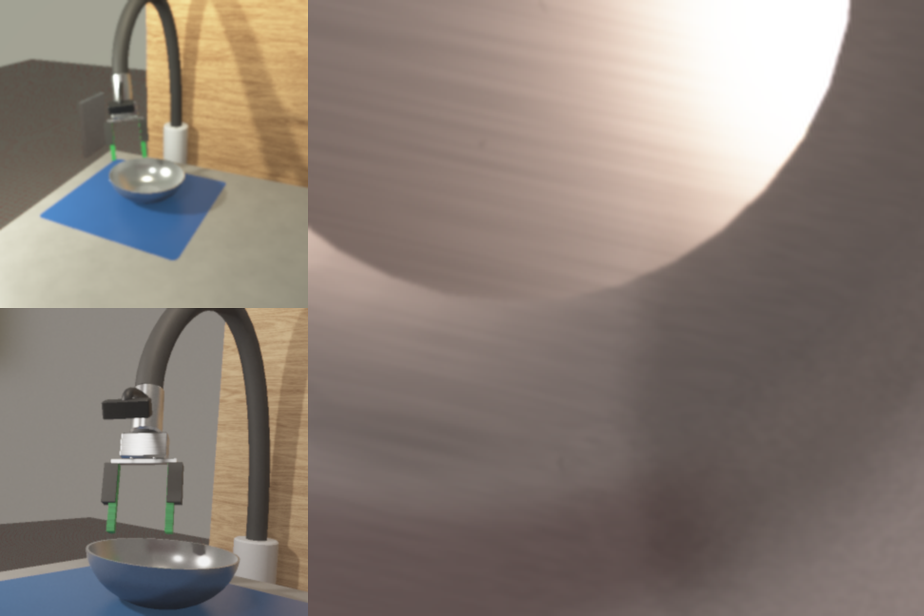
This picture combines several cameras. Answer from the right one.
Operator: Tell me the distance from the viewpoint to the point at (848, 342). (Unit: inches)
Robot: About 9 in
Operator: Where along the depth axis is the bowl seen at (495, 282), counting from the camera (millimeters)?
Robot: About 229 mm
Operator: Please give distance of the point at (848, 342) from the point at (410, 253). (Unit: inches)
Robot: About 2 in
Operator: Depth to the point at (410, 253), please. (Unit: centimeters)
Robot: About 23 cm
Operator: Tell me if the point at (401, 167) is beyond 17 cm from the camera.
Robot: Yes
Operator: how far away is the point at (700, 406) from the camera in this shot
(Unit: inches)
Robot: About 9 in
